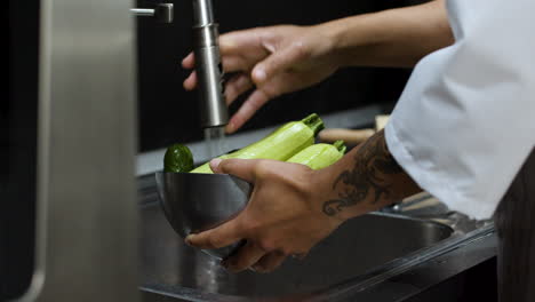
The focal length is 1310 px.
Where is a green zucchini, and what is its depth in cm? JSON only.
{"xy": [278, 142], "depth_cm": 139.7}
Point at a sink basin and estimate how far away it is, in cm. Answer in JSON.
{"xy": [294, 273], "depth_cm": 164.9}
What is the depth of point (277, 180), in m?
1.236
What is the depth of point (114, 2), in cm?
97.1
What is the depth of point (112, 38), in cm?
97.1
